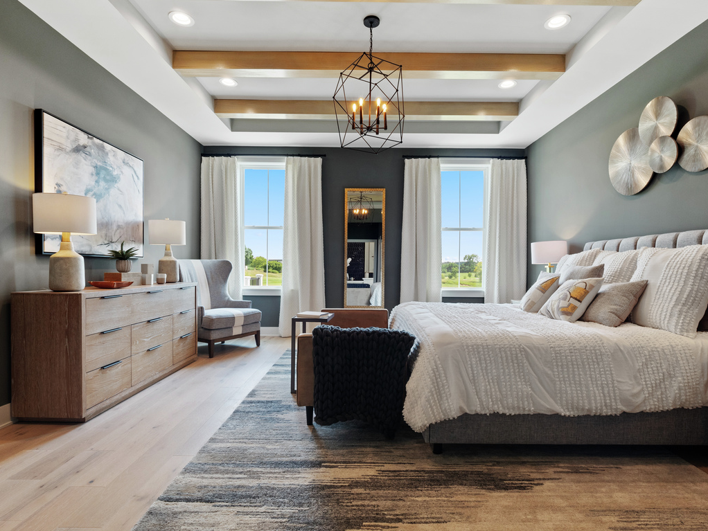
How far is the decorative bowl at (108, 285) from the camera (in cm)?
276.8
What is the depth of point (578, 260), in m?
3.251
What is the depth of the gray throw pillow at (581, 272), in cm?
276.6
